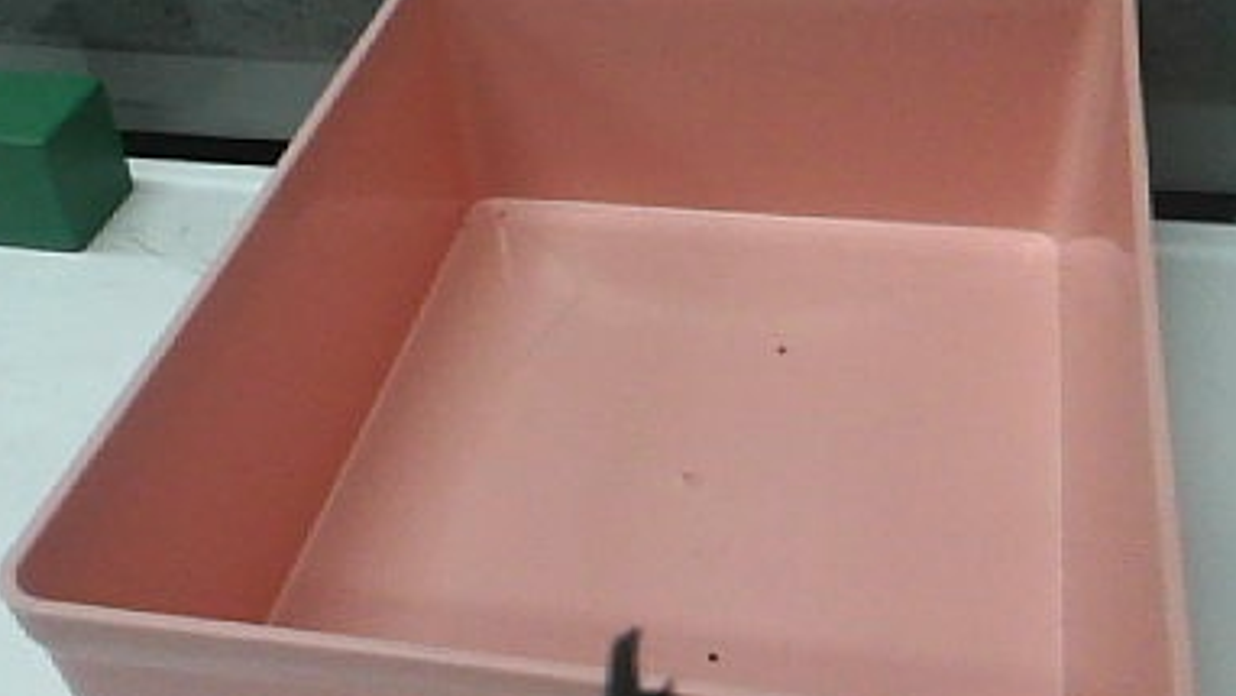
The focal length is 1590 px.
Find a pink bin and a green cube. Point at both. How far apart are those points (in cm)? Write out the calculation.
Pink bin: pixel (690, 296), depth ≈ 56.1 cm
Green cube: pixel (30, 157), depth ≈ 58.8 cm
Gap across the image ≈ 24.6 cm
Depth gap = 58.8 − 56.1 = 2.7 cm
Distance = √(gap across the image² + depth gap²) = √(24.6² + 2.7²) = 24.7 cm
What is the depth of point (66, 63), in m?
0.644
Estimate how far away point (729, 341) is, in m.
0.539
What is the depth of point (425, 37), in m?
0.556
